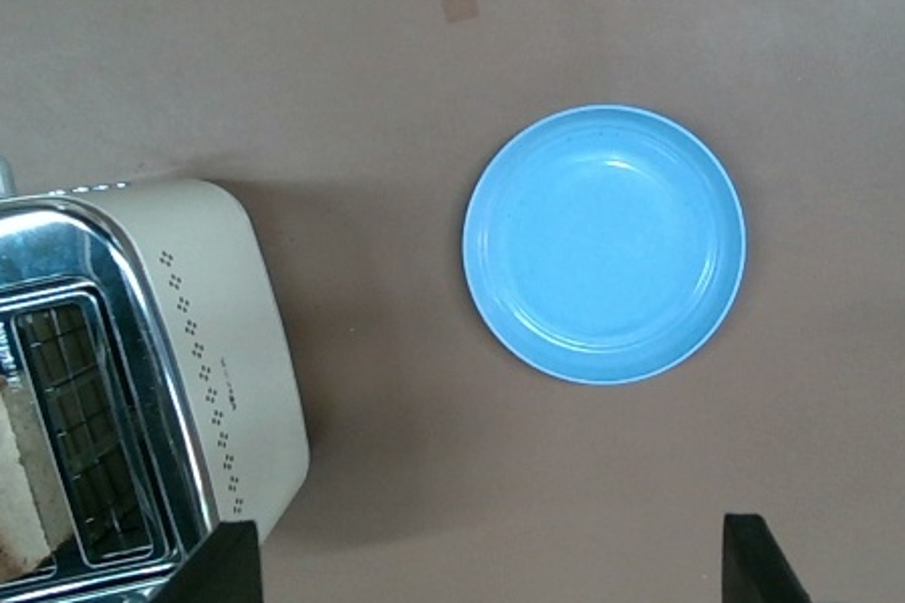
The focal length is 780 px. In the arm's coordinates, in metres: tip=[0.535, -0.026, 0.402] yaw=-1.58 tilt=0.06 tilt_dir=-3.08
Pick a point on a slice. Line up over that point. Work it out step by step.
Slice: pixel (1, 511)
Spot straight below the gripper: (530, 244)
Error right in the image ≈ -0.252 m
Error up in the image ≈ -0.091 m
Image right, in the arm's axes = (cos(yaw), sin(yaw)) = (cos(-1.58), sin(-1.58)) = (-0.009, -1.000)
Image up, in the arm's axes = (-sin(yaw), cos(yaw)) = (1.000, -0.009)
Move = error right × image right + error up × image up = -0.252 × (-0.009, -1.000) + (-0.091) × (1.000, -0.009) = (-0.089, 0.253) m
Target = tip + move = (0.535, -0.026) + (-0.089, 0.253) = (0.446, 0.227) m
Distance to move = √((-0.089)² + 0.253²) = 0.268 m
Lined up to begin with (within 0.02 m)? 0.268 ≥ 0.02, so no
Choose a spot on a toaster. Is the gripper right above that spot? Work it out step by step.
Toaster: pixel (117, 299)
Spot straight below the gripper: (530, 244)
Error right in the image ≈ -0.204 m
Error up in the image ≈ 0.004 m
Image right, in the arm's axes = (cos(yaw), sin(yaw)) = (cos(-1.58), sin(-1.58)) = (-0.009, -1.000)
Image up, in the arm's axes = (-sin(yaw), cos(yaw)) = (1.000, -0.009)
Move = error right × image right + error up × image up = -0.204 × (-0.009, -1.000) + 0.004 × (1.000, -0.009) = (0.006, 0.204) m
Target = tip + move = (0.535, -0.026) + (0.006, 0.204) = (0.541, 0.178) m
Distance to move = √(0.006² + 0.204²) = 0.204 m
Lined up (within 0.02 m)? 0.204 ≥ 0.02, so no
